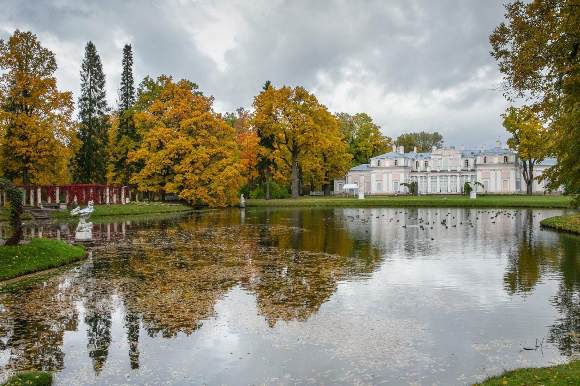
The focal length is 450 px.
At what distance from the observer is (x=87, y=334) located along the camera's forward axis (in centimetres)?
872

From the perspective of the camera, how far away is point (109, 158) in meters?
56.3

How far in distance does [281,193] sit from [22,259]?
49741mm

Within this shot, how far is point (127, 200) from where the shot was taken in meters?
48.6

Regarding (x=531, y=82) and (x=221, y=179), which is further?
(x=221, y=179)

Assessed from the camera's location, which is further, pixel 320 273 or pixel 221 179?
pixel 221 179

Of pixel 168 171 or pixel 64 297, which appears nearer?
pixel 64 297

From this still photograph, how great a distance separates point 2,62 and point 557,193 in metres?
73.3

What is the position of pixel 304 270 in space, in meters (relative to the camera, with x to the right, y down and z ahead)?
(0.47, 2.52, 14.59)

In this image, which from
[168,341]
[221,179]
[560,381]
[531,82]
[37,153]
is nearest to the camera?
[560,381]

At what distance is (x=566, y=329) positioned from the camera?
8426 millimetres

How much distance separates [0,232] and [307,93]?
127ft

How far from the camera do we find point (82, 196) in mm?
41498

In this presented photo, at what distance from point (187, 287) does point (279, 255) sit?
596 centimetres

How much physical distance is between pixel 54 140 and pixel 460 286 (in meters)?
36.0

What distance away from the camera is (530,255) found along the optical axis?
56.0ft

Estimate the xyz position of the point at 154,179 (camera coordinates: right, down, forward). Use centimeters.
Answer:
(-1479, -145, 4956)

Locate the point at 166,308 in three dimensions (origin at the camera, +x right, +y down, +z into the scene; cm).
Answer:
(-282, 266, 1029)

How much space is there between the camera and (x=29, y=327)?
9141 mm

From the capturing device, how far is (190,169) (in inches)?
1884

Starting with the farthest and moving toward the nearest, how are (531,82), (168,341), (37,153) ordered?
(37,153)
(531,82)
(168,341)

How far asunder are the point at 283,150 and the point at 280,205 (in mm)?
7777

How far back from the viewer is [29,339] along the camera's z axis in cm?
845
